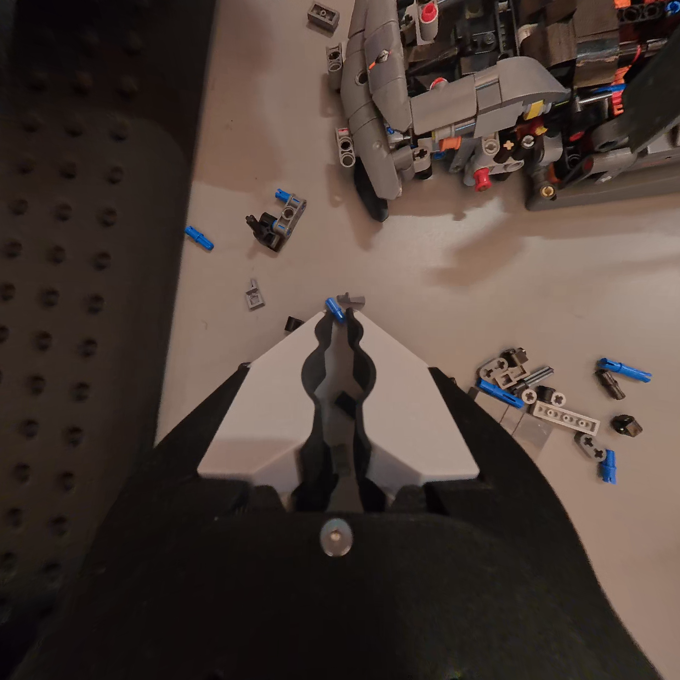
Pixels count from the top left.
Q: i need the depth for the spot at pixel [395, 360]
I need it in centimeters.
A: 9.8 centimeters.
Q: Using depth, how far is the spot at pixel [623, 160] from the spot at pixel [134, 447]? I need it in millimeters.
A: About 256 millimeters apart.
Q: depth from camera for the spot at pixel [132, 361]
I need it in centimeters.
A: Roughly 14.5 centimeters.
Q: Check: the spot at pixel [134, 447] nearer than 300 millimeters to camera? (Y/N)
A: Y
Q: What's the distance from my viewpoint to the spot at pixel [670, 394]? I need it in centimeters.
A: Looks like 14.7 centimeters.
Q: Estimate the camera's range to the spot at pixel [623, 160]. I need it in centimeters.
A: Approximately 11.6 centimeters.
